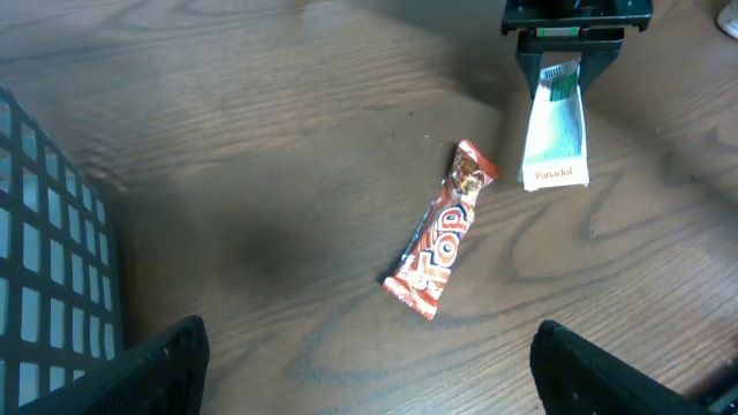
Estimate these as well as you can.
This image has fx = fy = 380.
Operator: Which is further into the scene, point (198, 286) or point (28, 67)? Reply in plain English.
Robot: My answer is point (28, 67).
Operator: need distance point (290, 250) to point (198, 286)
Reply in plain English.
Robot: Just about 84 mm.
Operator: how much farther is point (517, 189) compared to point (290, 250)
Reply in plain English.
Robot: Something like 56 mm.
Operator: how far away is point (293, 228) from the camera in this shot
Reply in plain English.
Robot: About 357 mm.
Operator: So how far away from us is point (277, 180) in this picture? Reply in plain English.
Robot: It's roughly 378 mm from the lens.
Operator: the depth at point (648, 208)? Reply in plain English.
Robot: It's roughly 415 mm from the lens.
